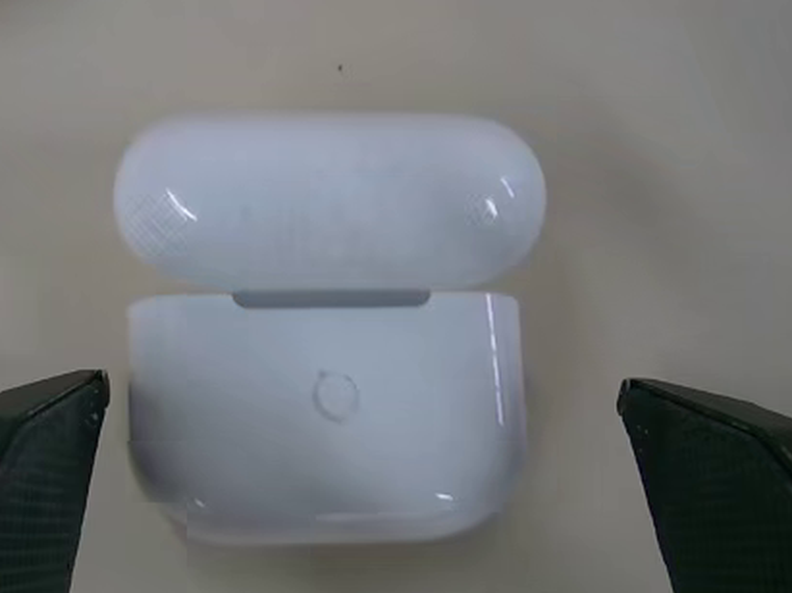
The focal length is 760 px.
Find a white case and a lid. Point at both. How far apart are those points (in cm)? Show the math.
White case: at (320, 405), depth ≈ 9.1 cm
Lid: at (236, 203), depth ≈ 8.1 cm
Offset in the image plane ≈ 2.4 cm
Depth offset = 9.1 - 8.1 = 1.0 cm
Straight-line distance = √(offset in the image plane² + depth offset²) = √(2.4² + 1.0²) = 2.6 cm
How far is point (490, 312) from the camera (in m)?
0.094
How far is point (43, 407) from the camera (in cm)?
7.7
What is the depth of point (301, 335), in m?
0.093
